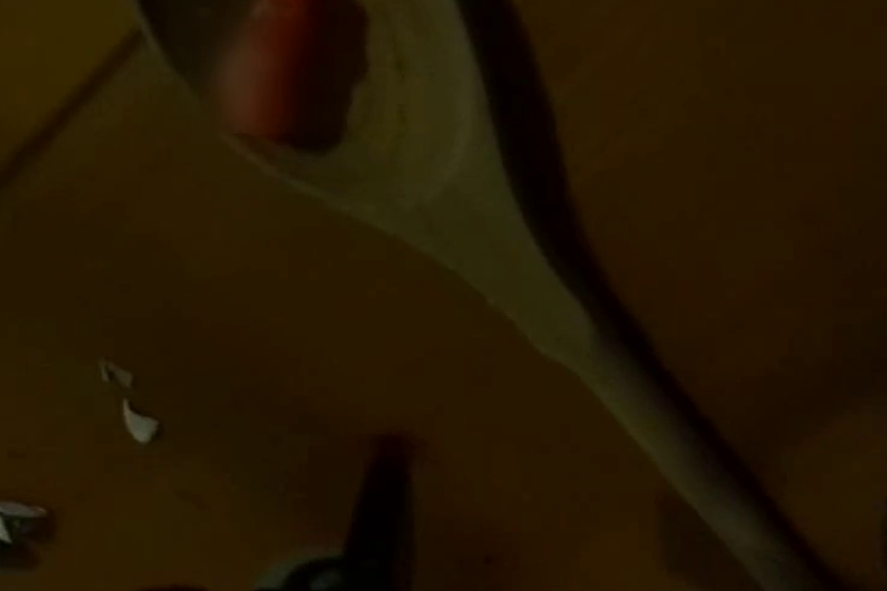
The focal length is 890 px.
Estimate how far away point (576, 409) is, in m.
0.207
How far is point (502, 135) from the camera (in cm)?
17.1
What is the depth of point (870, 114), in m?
0.167
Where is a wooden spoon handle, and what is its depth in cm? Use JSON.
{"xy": [728, 504], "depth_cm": 20.7}
